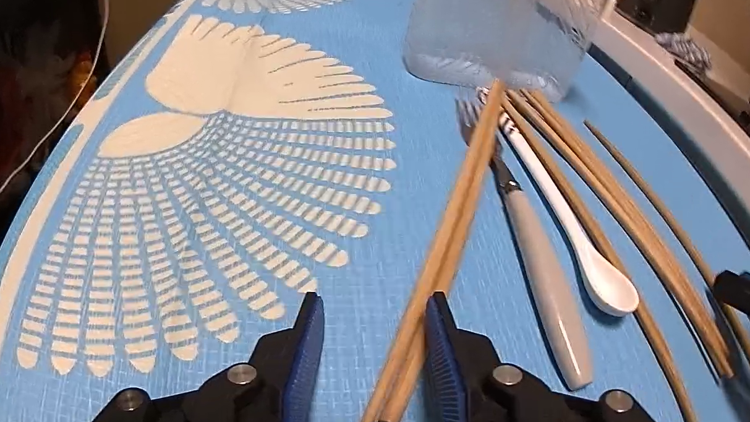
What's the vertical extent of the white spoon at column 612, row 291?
The white spoon at column 612, row 291 stands 2.0 centimetres high.
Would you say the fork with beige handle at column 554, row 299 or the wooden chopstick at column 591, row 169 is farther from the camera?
Of the fork with beige handle at column 554, row 299 and the wooden chopstick at column 591, row 169, the more remote from the camera is the wooden chopstick.
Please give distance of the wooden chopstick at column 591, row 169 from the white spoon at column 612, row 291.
Taking depth into account, the wooden chopstick at column 591, row 169 and the white spoon at column 612, row 291 are 10.2 centimetres apart.
